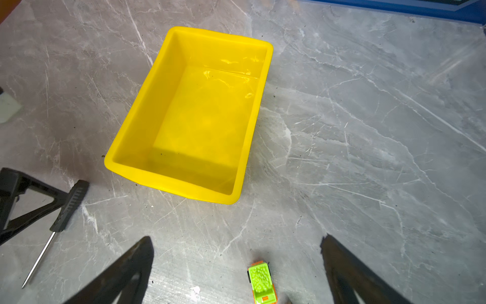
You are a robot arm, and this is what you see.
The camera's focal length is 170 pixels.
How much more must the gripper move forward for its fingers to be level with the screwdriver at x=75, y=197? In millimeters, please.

Close to 142mm.

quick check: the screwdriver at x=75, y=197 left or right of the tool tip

Pretty sure it's left.

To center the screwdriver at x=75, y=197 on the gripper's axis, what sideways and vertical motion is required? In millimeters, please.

Shift 258mm to the left and 94mm down.

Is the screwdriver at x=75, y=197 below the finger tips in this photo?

No.

